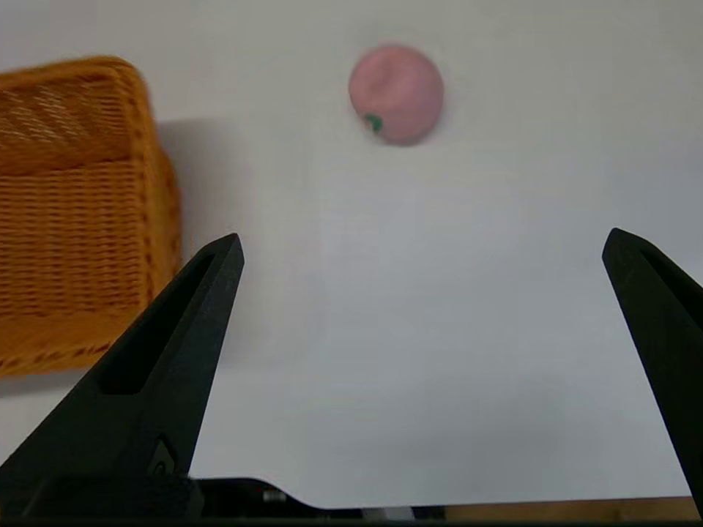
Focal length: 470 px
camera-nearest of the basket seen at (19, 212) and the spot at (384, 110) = spot at (384, 110)
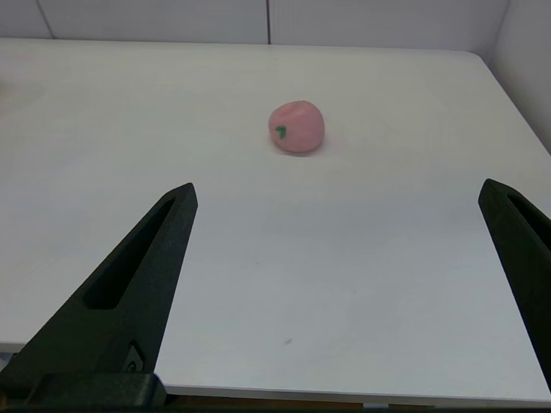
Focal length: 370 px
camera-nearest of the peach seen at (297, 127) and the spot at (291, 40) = peach seen at (297, 127)
